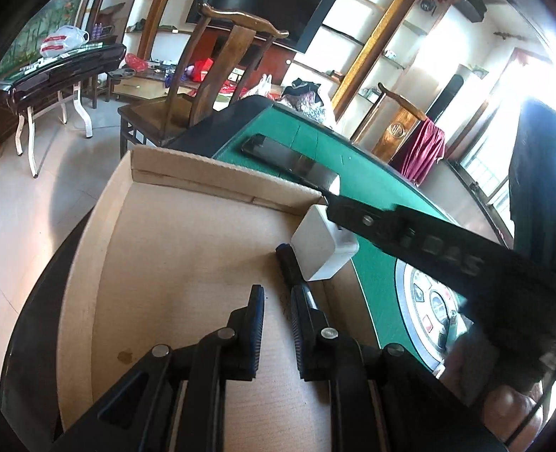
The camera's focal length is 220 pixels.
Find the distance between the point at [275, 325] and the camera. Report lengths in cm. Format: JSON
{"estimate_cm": 15.0}
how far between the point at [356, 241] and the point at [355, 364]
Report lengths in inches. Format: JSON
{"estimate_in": 4.3}
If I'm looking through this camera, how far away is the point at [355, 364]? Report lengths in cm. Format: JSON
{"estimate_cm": 5.9}
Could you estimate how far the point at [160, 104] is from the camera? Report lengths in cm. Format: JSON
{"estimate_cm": 81.2}
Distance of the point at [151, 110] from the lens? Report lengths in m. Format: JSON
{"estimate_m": 0.756}
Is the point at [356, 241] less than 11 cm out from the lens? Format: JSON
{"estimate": false}
